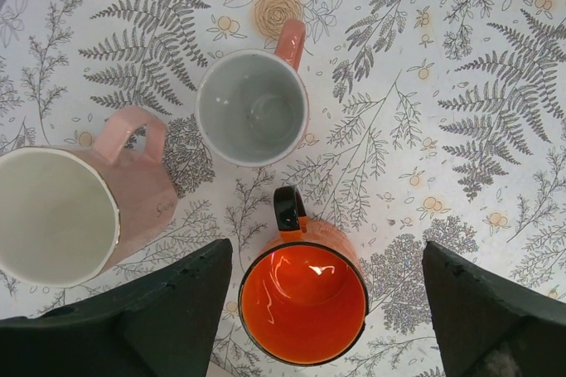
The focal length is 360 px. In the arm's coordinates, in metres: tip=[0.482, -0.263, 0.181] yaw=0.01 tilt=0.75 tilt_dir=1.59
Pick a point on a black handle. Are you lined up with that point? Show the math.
Black handle: at (290, 211)
Going straight down, the gripper lands at: (328, 200)
Error right in the picture ~ -0.025 m
Error up in the picture ~ 0.001 m
Picture right, in the arm's axes = (cos(yaw), sin(yaw)) = (cos(0.01), sin(0.01)) = (1.000, 0.010)
Picture up, in the arm's axes = (-sin(yaw), cos(yaw)) = (-0.010, 1.000)
Move = error right * picture right + error up * picture up = -0.025 * (1.000, 0.010) + 0.001 * (-0.010, 1.000) = (-0.025, 0.001) m
Target = tip + move = (0.482, -0.263) + (-0.025, 0.001) = (0.457, -0.262) m
Distance to move = sqrt((-0.025)**2 + 0.001**2) = 0.025 m
Lined up (within 0.02 m)? 0.025 >= 0.02, so no
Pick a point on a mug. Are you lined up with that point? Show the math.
Mug: at (78, 203)
Going straight down, the gripper lands at: (328, 200)
Error right in the picture ~ -0.160 m
Error up in the picture ~ 0.008 m
Picture right, in the arm's axes = (cos(yaw), sin(yaw)) = (cos(0.01), sin(0.01)) = (1.000, 0.010)
Picture up, in the arm's axes = (-sin(yaw), cos(yaw)) = (-0.010, 1.000)
Move = error right * picture right + error up * picture up = -0.160 * (1.000, 0.010) + 0.008 * (-0.010, 1.000) = (-0.160, 0.006) m
Target = tip + move = (0.482, -0.263) + (-0.160, 0.006) = (0.322, -0.257) m
Distance to move = sqrt((-0.160)**2 + 0.006**2) = 0.160 m
Lined up (within 0.02 m)? 0.160 >= 0.02, so no
